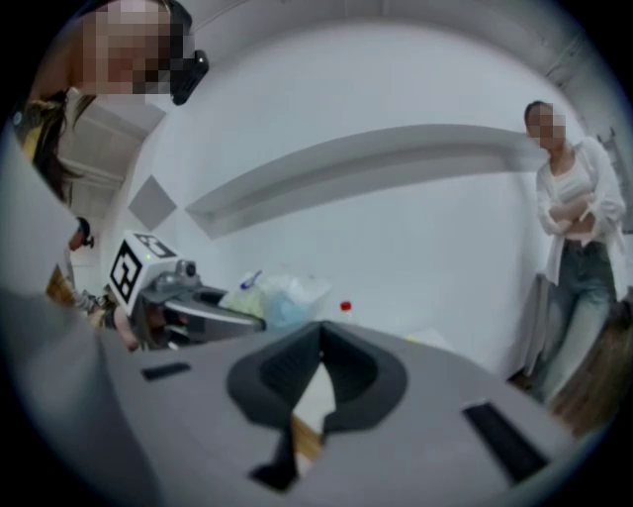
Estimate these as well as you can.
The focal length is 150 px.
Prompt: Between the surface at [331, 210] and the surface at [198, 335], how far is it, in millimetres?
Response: 541 mm

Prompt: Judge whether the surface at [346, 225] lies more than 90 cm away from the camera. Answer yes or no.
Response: no

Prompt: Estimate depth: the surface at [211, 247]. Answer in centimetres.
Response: 68.1 cm

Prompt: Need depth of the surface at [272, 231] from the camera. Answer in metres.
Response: 0.620 m

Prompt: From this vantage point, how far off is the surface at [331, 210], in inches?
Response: 22.3 in

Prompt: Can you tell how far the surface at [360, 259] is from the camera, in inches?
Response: 21.5 in

